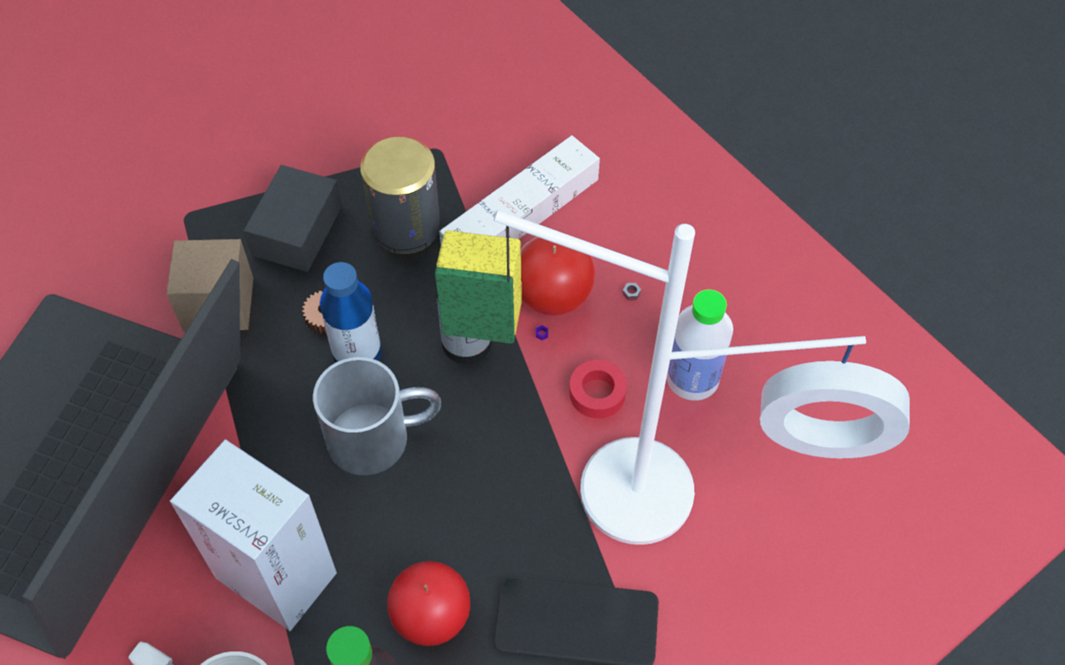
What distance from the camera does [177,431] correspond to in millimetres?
1137

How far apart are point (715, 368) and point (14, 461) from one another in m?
0.669

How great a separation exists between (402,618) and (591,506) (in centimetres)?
20.9

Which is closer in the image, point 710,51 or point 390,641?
point 390,641

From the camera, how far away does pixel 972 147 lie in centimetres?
258.4

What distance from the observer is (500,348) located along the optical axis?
127.7 centimetres

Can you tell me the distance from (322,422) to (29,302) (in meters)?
0.384

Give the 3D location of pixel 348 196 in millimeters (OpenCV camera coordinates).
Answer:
(-201, -148, 1376)

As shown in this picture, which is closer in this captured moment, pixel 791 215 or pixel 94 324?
pixel 94 324

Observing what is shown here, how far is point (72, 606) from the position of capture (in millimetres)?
1049

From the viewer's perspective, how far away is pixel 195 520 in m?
0.997

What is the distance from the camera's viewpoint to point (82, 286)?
1314 millimetres

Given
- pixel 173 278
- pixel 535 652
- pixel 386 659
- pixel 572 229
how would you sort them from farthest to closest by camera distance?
1. pixel 572 229
2. pixel 173 278
3. pixel 535 652
4. pixel 386 659

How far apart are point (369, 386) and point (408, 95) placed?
0.407m

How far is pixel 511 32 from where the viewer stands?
1.505 meters

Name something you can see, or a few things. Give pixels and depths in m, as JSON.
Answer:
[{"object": "mug", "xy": [363, 406], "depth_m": 1.238}]

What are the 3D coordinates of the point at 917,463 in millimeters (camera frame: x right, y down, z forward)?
(369, 126, 1214)

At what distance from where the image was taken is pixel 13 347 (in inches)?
49.66
